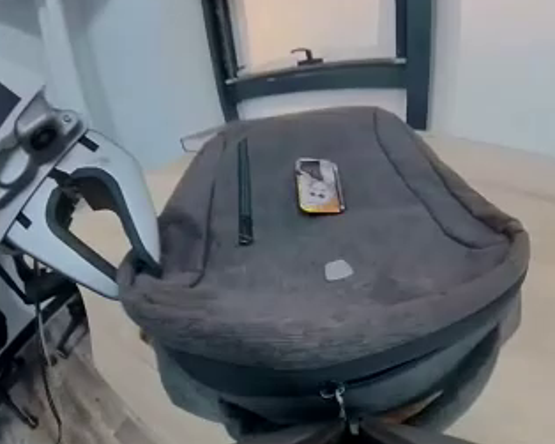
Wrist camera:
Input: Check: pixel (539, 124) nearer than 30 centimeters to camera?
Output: nope
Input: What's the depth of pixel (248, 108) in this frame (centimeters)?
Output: roughly 131.8 centimeters
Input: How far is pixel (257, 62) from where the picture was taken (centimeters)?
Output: roughly 121.4 centimeters
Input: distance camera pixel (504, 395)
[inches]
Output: roughly 3.7 inches
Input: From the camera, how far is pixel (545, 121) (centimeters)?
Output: roughly 57.8 centimeters
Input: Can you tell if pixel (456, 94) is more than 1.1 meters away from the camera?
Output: nope
